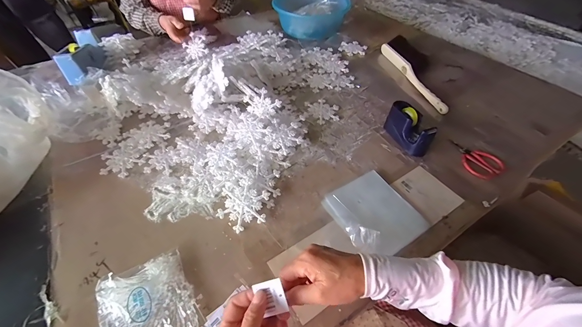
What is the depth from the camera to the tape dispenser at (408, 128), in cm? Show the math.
Edges: (389, 110), (429, 146)
True span across the view ≈ 12.9 cm
Span in the image = √((429 − 389)² + (146 − 110)²) = 54 px
Focal length ≈ 250 px
Depth = focal length × true span ÷ span in the image = 250 × 12.9 ÷ 54 = 59.7 cm
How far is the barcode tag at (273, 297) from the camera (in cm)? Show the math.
Edges: (265, 281), (276, 315)
True span across the view ≈ 4.3 cm
Span in the image = √((276 − 265)² + (315 − 281)²) = 36 px
Depth = focal length × true span ÷ span in the image = 250 × 4.3 ÷ 36 = 29.9 cm
